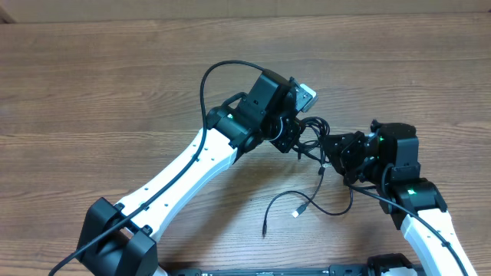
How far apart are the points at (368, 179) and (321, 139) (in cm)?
14.3
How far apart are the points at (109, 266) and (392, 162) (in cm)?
46.7
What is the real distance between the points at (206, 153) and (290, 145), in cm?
22.5
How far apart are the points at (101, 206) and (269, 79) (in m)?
0.306
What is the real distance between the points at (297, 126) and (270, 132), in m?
0.061
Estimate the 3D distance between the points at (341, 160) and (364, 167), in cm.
4.5
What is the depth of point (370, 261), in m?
0.722
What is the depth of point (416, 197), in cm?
55.1
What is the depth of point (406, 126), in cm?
60.6
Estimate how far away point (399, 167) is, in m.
0.588
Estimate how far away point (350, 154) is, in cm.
69.0
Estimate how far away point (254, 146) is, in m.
0.569
